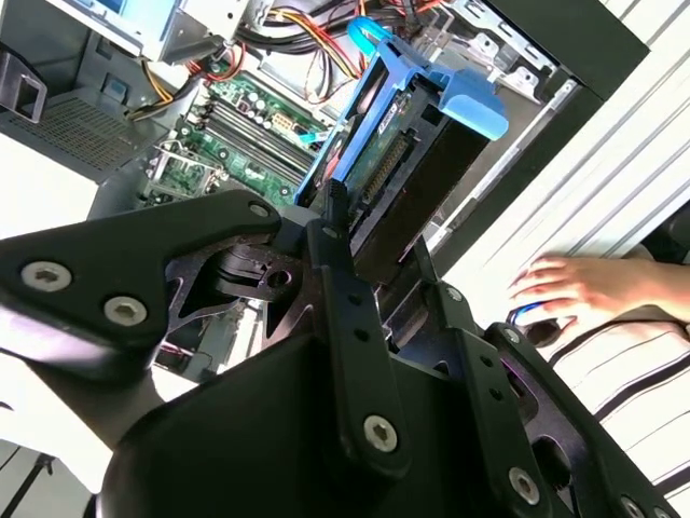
straight-line distance the disk at (410, 161) to point (220, 496) (mm): 105
distance from point (119, 342) to point (436, 192) (mm): 100
camera-nearest of point (119, 342) and the disk at (410, 161): point (119, 342)
